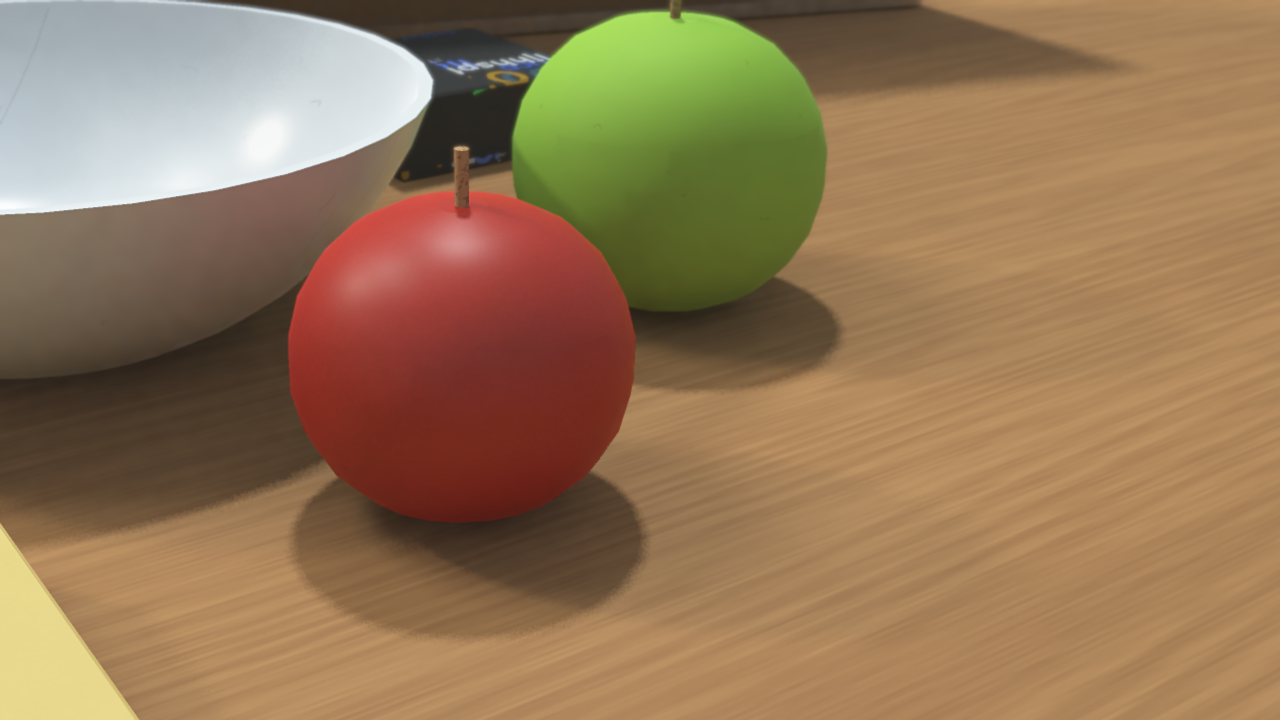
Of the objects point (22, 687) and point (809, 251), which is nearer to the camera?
point (22, 687)

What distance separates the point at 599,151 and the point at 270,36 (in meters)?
0.122

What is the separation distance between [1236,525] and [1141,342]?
0.285 ft

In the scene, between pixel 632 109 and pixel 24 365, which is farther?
pixel 632 109

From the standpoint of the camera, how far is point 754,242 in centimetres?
37.6

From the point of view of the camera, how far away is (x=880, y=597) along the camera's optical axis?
29.1cm

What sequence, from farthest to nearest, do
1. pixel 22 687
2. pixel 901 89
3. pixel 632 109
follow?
pixel 901 89, pixel 632 109, pixel 22 687

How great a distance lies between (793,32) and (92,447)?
0.411 meters

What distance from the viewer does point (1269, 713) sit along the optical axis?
0.865ft

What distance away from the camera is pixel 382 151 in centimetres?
34.9

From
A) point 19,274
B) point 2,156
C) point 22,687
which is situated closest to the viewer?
point 22,687

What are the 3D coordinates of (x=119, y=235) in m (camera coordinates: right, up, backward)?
(-0.094, 0.023, -0.308)

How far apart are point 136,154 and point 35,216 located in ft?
0.497

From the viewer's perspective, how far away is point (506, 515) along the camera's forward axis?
0.299 meters

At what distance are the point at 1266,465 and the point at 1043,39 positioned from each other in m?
0.372

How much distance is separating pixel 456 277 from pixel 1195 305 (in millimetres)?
218

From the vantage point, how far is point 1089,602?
0.292 metres

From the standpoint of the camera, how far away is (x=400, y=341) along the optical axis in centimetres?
27.7

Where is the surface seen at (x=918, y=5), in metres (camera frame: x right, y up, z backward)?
(0.119, 0.151, -0.725)

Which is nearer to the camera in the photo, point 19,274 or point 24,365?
point 19,274

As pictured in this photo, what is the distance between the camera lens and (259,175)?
12.64 inches

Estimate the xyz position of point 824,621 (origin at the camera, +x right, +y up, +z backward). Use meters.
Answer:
(0.031, -0.043, -0.283)

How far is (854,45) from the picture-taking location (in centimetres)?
66.0
